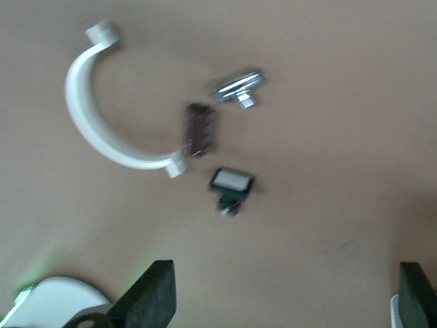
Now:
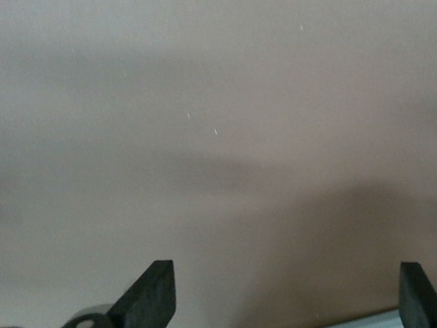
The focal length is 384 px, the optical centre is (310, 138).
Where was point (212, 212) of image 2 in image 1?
[421, 211]
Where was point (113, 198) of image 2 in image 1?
[359, 190]
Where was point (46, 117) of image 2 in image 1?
[334, 133]
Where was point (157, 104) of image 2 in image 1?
[412, 140]
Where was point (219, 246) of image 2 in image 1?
[417, 231]
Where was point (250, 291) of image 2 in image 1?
[426, 261]
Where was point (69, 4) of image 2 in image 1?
[377, 68]
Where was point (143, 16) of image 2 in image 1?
[425, 84]
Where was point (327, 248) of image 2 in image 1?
out of view
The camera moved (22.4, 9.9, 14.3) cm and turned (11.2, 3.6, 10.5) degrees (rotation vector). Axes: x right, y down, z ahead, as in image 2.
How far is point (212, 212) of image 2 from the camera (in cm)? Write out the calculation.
Match in image 1: (421, 211)
Lens distortion: small
Corrected for the turn = (421, 211) rotated by (-11.2, -3.6, -10.5) degrees = (419, 270)
Disparity in x = 419 − 212 = 207 px
Pixels from centre = 419 − 310 = 109 px
Depth = (focal length × move right − pixels from centre × move ahead) ÷ disparity = (384 × 22.4 − 109 × 14.3) ÷ 207 = (8601.6 − 1558.7) ÷ 207 = 7042.9 ÷ 207 = 34.0 cm
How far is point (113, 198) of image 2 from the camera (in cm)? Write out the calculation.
Match in image 1: (359, 190)
Lens distortion: small
Corrected for the turn = (359, 190) rotated by (-11.2, -3.6, -10.5) degrees = (352, 260)
Disparity in x = 352 − 113 = 239 px
Pixels from centre = 352 − 310 = 42 px
Depth = (focal length × move right − pixels from centre × move ahead) ÷ disparity = (384 × 22.4 − 42 × 14.3) ÷ 239 = (8601.6 − 600.6) ÷ 239 = 8001 ÷ 239 = 33.5 cm
